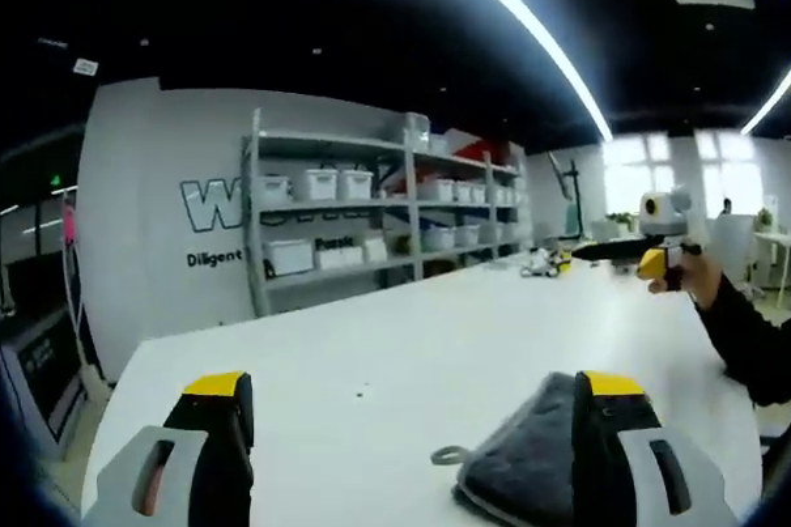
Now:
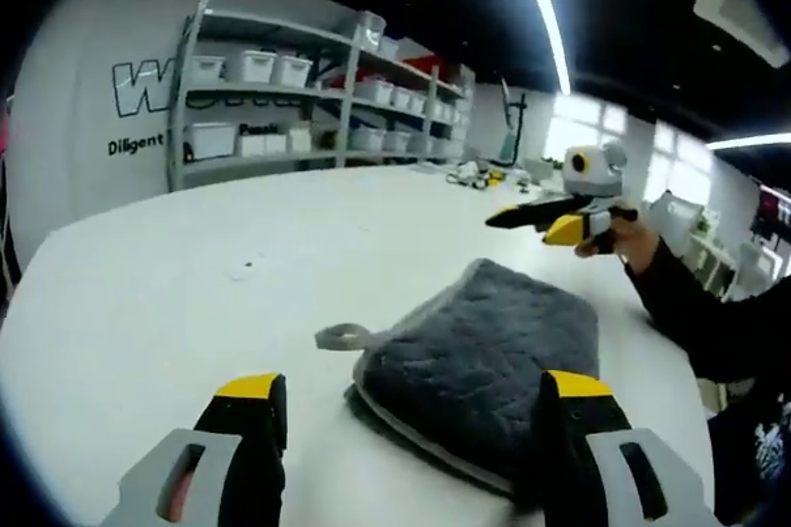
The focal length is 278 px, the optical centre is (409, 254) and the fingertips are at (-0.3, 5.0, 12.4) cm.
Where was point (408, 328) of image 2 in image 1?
[495, 444]
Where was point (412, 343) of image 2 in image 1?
[498, 455]
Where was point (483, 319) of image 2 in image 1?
[551, 427]
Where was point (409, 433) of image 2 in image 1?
[497, 512]
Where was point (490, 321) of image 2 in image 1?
[558, 426]
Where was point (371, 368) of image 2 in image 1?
[470, 473]
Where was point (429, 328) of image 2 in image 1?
[509, 442]
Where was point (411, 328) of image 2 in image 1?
[497, 444]
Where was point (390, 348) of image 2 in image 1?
[482, 459]
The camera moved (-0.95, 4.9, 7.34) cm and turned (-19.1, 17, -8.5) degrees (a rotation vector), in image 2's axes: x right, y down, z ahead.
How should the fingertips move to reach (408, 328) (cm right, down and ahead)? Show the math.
Match in image 1: (495, 444)
Lens distortion: too large to triangulate
Depth ≈ 17.0 cm
Right of the camera ≈ -0.1 cm
Down from the camera ≈ 4.7 cm
From the fingertips = (right, down, depth) − fingertips = (-0.1, 4.7, 17.0) − (-0.3, 5.0, 12.4) = (0.2, -0.3, 4.6) cm
Is that point where the fingertips would close? no
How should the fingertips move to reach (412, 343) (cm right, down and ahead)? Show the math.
Match in image 1: (498, 455)
Lens distortion: too large to triangulate
Depth ≈ 15.6 cm
Right of the camera ≈ 0.2 cm
Down from the camera ≈ 5.2 cm
From the fingertips = (right, down, depth) − fingertips = (0.2, 5.2, 15.6) − (-0.3, 5.0, 12.4) = (0.5, 0.2, 3.2) cm
Is that point where the fingertips would close? no
